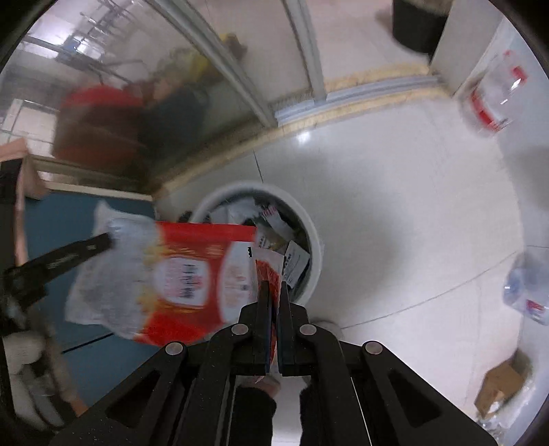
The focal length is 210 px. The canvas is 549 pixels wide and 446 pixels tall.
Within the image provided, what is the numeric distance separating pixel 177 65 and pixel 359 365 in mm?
462

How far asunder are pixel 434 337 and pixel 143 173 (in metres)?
1.112

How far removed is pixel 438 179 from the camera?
0.462 meters

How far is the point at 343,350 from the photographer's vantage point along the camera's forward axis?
70mm

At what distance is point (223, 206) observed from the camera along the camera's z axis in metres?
0.351

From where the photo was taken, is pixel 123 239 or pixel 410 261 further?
pixel 410 261

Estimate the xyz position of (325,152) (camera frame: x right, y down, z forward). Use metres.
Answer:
(0.153, -0.229, 0.553)

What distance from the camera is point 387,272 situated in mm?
515

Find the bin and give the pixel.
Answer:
(314, 233)

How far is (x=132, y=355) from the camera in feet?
1.197

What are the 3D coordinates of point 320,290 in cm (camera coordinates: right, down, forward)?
(13.5, 15.3, 56.4)

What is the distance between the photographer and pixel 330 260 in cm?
55.7

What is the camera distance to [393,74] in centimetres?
47.5

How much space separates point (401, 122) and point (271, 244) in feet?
1.754

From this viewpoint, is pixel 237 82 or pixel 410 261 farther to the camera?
pixel 410 261

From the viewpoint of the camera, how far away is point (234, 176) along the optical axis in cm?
62.5

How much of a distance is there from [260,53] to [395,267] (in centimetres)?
62.4

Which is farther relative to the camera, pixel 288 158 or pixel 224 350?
pixel 288 158
